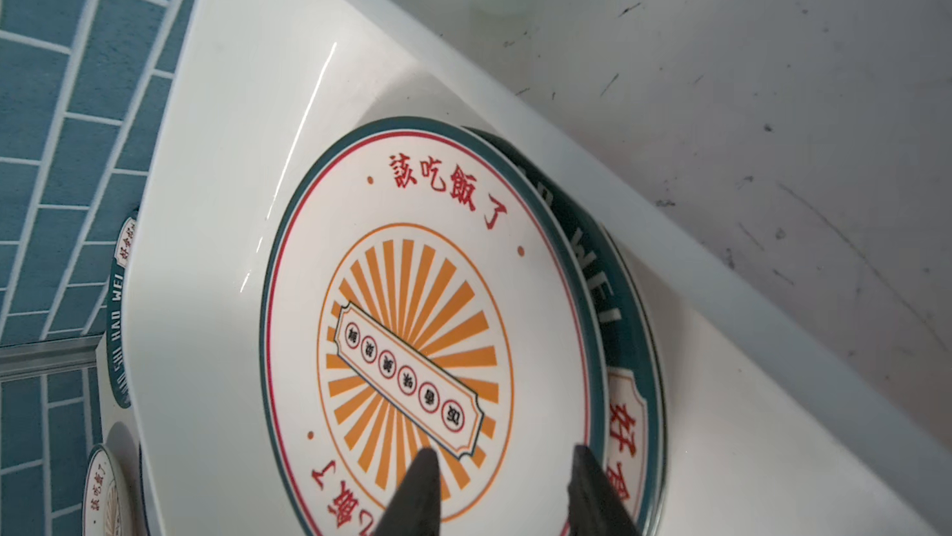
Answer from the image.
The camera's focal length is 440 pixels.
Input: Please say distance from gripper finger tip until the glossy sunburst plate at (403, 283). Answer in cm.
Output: 9.9 cm
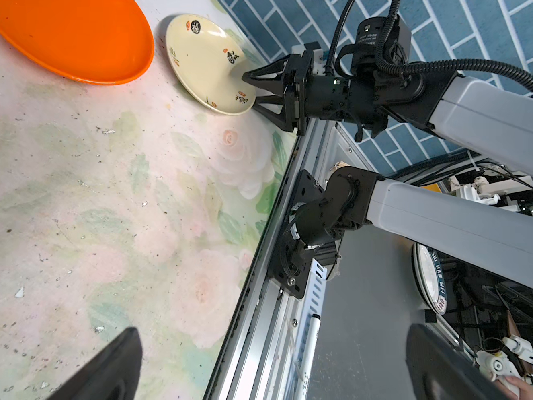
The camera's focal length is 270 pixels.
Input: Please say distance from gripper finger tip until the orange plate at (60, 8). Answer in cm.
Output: 36.2 cm
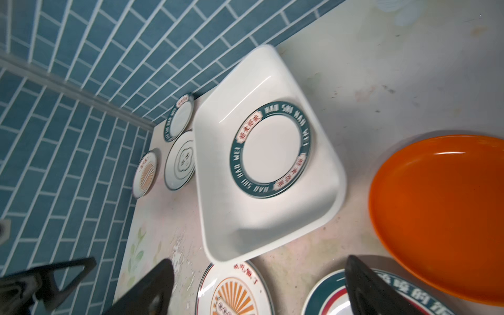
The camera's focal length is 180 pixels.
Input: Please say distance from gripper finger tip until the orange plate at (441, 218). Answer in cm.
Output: 22.5 cm
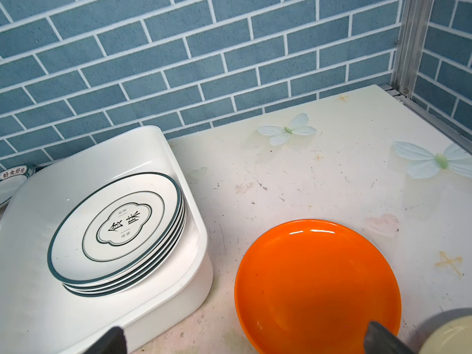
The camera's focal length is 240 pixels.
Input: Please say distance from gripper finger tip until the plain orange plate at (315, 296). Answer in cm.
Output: 16.9 cm
